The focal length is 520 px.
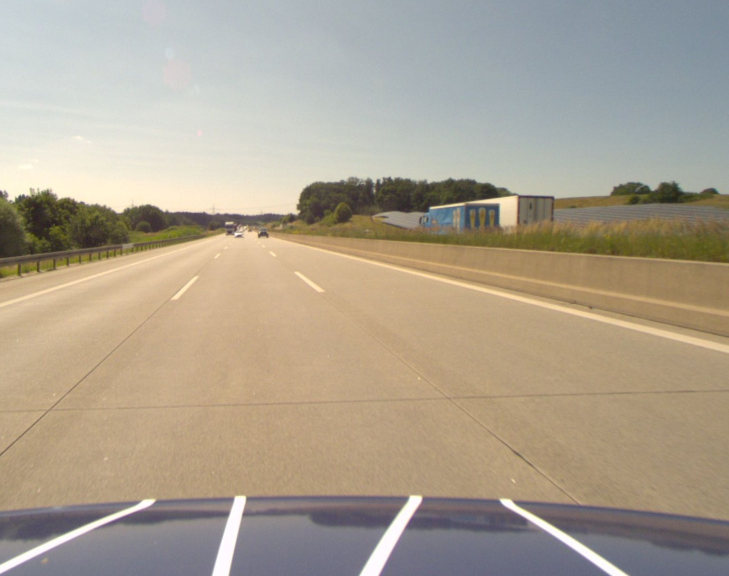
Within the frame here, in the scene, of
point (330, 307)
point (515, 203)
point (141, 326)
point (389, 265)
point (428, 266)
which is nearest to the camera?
point (141, 326)

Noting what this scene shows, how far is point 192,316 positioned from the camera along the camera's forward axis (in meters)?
9.86

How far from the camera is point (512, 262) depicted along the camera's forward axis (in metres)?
13.1

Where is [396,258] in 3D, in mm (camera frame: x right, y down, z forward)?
(1029, -1213, 21598)

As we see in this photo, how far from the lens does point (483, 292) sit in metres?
13.3

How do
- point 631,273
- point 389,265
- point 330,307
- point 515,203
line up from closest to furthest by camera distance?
point 631,273 < point 330,307 < point 389,265 < point 515,203

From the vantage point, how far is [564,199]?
39177 millimetres

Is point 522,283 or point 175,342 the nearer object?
point 175,342

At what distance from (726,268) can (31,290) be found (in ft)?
52.2

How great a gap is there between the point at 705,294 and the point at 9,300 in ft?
46.1

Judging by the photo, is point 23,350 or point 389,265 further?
point 389,265

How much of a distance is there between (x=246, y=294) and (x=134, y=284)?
5250mm

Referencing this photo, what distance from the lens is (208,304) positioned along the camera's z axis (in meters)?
11.3

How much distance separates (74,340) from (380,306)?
602 centimetres

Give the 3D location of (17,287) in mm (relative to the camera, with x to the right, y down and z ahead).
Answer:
(-11314, 95, 14893)

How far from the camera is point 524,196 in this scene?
131 ft

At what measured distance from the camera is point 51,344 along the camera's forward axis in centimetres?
723

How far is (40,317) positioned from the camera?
952cm

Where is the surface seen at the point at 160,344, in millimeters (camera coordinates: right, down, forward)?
(-3060, 868, 7344)

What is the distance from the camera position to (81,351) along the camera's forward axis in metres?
6.80

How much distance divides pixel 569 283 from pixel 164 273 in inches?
568

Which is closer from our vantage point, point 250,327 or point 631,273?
point 250,327

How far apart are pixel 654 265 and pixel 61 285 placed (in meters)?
15.6
